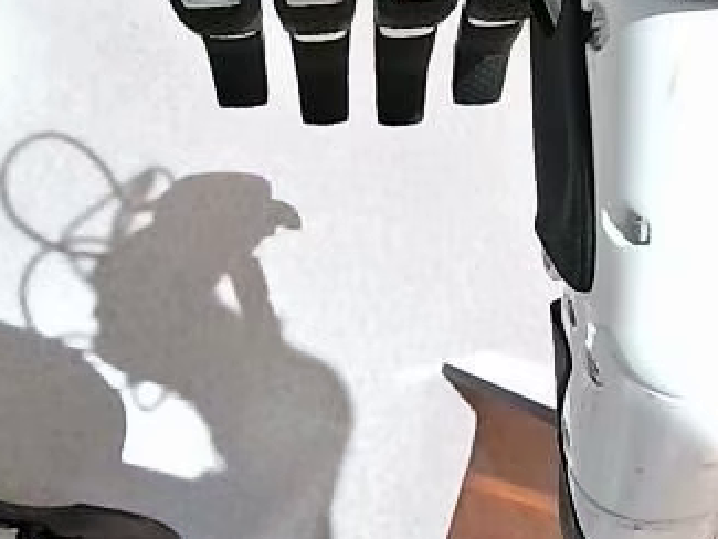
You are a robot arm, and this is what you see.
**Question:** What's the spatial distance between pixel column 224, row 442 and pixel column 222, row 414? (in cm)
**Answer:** Looks like 2 cm.

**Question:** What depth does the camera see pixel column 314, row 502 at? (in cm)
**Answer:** The camera is 54 cm from pixel column 314, row 502.

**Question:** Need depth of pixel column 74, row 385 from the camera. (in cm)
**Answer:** Maybe 51 cm.

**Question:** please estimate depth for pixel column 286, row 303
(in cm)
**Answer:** About 56 cm.

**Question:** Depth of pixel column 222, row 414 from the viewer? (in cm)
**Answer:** About 53 cm.

